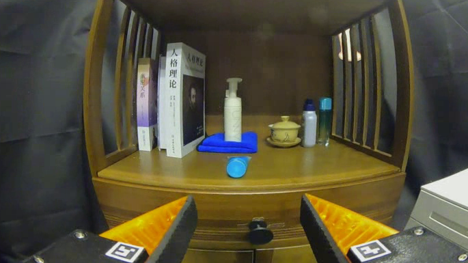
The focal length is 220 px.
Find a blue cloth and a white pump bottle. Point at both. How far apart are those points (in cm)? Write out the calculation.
Blue cloth: pixel (215, 145), depth ≈ 50.8 cm
White pump bottle: pixel (230, 102), depth ≈ 55.5 cm
Offset in the image plane ≈ 11.7 cm
Depth offset = 55.5 - 50.8 = 4.7 cm
Total distance = √(offset in the image plane² + depth offset²) = √(11.7² + 4.7²) = 12.6 cm
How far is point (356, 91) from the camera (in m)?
0.520
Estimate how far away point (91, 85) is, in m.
0.291
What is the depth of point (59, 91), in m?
0.701
